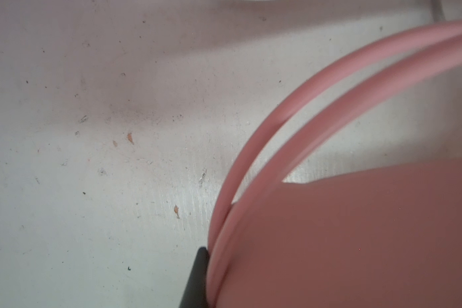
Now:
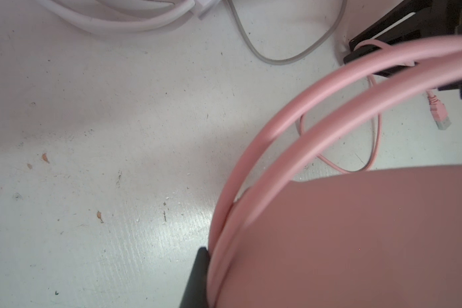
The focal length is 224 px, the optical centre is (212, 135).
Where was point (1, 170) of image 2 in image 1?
[90, 142]
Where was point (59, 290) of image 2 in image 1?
[131, 267]
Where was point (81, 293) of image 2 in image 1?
[150, 276]
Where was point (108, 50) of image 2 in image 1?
[214, 12]
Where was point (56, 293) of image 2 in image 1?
[128, 269]
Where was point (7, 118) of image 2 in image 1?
[97, 88]
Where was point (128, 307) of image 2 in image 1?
hidden
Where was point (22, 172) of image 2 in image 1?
[108, 148]
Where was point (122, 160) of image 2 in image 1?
[210, 158]
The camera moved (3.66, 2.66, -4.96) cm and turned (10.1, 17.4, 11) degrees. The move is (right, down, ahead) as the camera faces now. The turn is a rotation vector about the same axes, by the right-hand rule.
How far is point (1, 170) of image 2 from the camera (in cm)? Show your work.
Same point in image 1: (90, 142)
Lens distortion: small
Without the rotation = (90, 142) rotated by (-10.1, -17.4, -11) degrees = (-17, 228)
Parallax in y = 228 − 170 = 58 px
Pixels from centre = 228 − 135 = 93 px
Depth = (focal length × move down − pixels from centre × move ahead) / parallax = (224 × 2.66 − 93 × (-4.96)) / 58 = (595.84 − (-461.28)) / 58 = 1057.12 / 58 = 18.2 cm
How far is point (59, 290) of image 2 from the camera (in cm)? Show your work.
Same point in image 1: (131, 267)
Lens distortion: small, but non-square pixels can throw off triangulation
Depth by eye ≈ 19.3 cm
